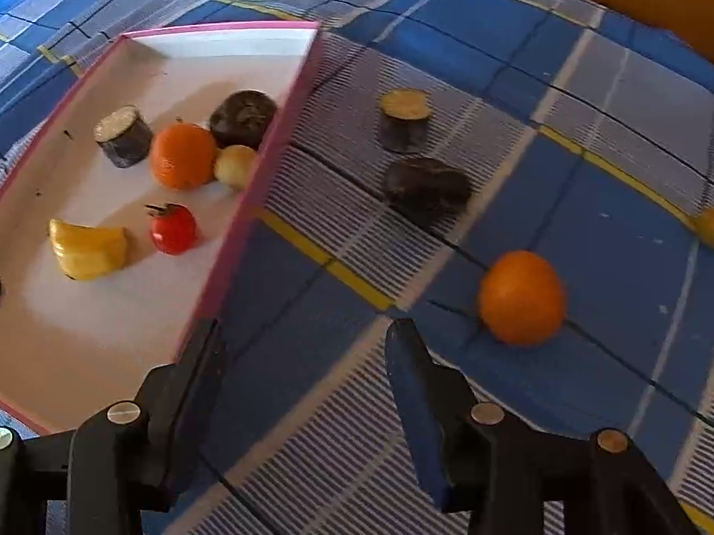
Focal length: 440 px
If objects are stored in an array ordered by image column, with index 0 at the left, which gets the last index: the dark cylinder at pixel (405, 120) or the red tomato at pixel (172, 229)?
The dark cylinder.

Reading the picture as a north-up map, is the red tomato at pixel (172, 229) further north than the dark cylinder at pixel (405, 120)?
No.

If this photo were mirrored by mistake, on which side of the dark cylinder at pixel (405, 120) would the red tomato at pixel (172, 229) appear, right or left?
Right.

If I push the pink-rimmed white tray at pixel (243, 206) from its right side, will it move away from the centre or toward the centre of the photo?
Away from the centre.

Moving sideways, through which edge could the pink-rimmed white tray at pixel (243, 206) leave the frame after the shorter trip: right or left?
Left.

